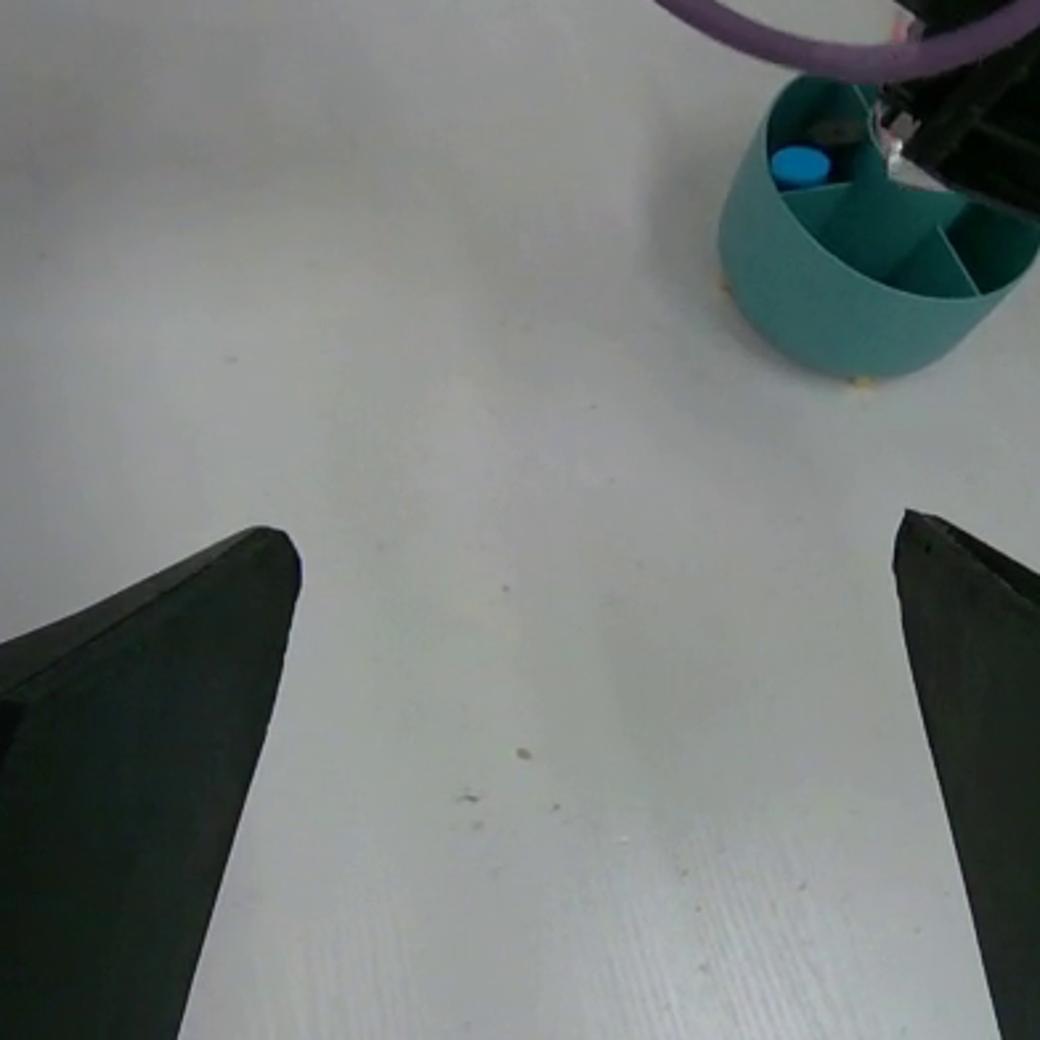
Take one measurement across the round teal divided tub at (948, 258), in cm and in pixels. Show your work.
Real size ≈ 13.7 cm
Edges: (744, 156), (967, 336)
Size in pixels = √((967 - 744)² + (336 - 156)²) = 287 px
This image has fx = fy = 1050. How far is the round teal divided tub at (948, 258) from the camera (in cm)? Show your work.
Depth = focal length · real size / size in pixels = 1050 · 13.7 / 287 = 50.1 cm
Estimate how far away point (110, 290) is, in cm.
48.0
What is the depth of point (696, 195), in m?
0.594
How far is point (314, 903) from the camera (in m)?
0.382
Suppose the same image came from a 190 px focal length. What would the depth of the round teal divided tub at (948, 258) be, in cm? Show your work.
Depth = focal length · real size / size in pixels = 190 · 13.7 / 287 = 9.1 cm
